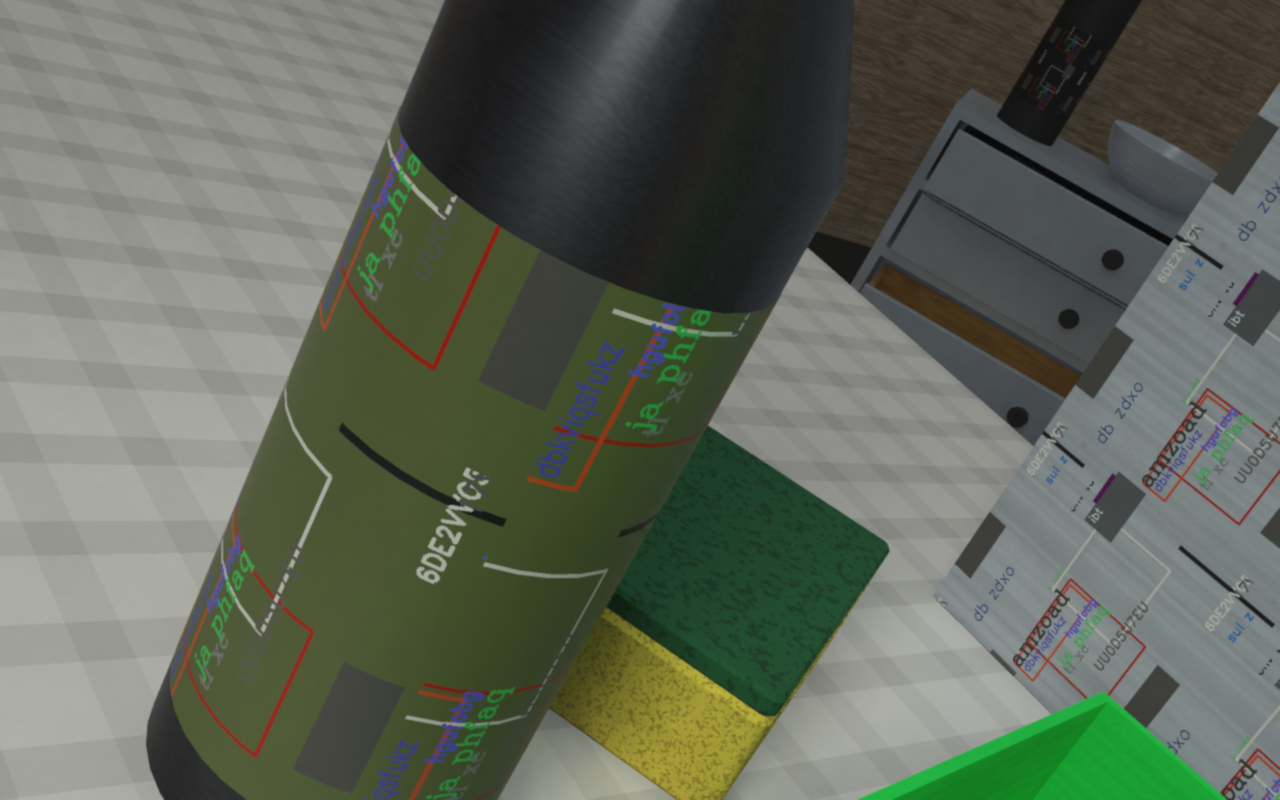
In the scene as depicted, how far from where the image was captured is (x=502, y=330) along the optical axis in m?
0.218

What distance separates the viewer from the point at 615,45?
0.204 metres

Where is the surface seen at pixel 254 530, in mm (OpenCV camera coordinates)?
(-65, 22, 252)

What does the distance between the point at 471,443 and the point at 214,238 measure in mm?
271

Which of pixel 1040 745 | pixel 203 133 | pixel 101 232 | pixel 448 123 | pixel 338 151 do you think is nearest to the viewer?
pixel 448 123

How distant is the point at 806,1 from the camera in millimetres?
211

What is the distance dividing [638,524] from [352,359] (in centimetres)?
5.5

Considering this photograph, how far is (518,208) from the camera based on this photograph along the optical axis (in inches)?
8.33

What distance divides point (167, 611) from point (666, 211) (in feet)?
0.533

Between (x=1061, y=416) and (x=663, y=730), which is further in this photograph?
(x=1061, y=416)

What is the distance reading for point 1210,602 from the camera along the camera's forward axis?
41.7 cm

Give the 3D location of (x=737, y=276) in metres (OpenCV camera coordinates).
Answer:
(0.014, -0.018, 0.221)

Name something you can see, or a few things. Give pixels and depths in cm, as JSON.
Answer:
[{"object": "sponge", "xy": [717, 621], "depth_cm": 33.5}]

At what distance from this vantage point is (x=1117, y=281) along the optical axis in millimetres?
1953

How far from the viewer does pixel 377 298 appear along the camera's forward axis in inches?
8.96

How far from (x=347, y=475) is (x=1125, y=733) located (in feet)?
0.560

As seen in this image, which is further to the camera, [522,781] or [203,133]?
[203,133]

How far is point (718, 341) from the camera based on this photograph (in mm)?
229
